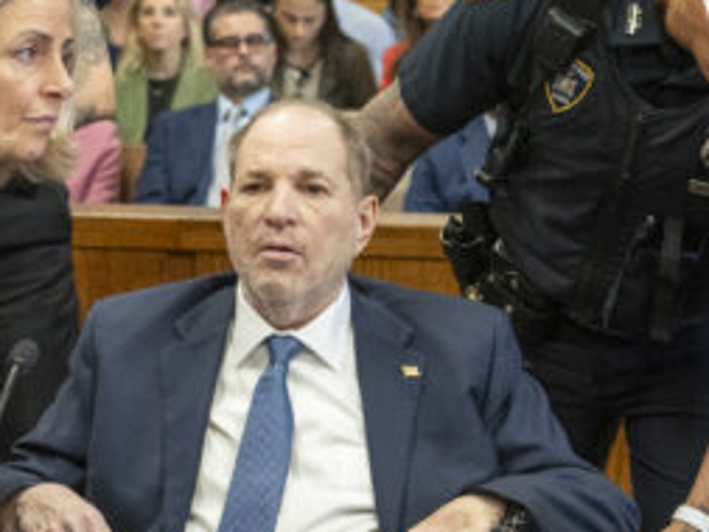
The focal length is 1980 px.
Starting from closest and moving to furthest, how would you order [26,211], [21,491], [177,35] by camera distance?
[21,491] → [26,211] → [177,35]

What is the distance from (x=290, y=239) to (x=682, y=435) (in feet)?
2.18

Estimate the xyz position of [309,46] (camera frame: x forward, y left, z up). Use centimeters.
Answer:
(595, 13, 66)

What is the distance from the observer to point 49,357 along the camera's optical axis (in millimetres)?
3121

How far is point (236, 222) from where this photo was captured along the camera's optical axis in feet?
8.18

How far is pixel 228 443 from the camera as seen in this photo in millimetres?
2433

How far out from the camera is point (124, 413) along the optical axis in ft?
7.94

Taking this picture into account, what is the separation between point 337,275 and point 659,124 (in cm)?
49

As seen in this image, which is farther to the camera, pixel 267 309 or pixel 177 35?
pixel 177 35

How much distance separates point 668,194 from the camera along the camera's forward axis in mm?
2636

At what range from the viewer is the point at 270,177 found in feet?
8.19

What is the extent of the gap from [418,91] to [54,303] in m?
0.73

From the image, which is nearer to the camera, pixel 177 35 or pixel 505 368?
pixel 505 368

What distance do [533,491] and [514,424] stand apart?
134 millimetres

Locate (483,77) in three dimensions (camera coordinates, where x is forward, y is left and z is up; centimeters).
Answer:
(274, -18, 26)

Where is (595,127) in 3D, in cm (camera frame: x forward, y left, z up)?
(265, -32, 19)

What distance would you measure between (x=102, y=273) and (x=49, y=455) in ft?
4.62

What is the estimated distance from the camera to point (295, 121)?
2524 mm

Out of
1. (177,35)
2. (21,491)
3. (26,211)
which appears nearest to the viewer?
(21,491)

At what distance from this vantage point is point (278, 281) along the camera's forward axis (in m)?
2.45

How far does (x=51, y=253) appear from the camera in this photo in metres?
3.13

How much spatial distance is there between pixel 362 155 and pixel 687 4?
0.46 m

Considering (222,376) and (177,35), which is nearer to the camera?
(222,376)
